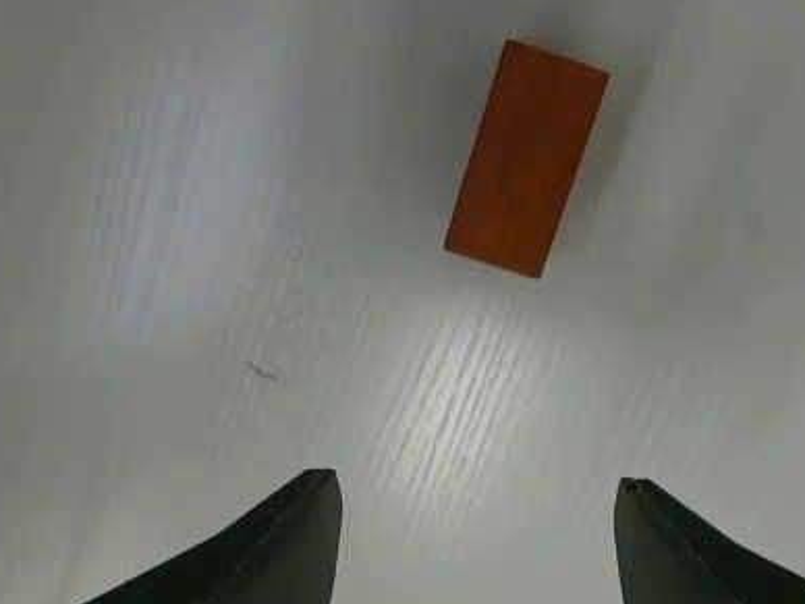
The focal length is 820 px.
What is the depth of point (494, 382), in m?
0.276
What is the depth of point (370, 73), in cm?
24.5
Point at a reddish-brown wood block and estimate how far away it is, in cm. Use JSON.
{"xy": [544, 98], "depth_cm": 21.8}
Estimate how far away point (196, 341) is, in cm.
27.4
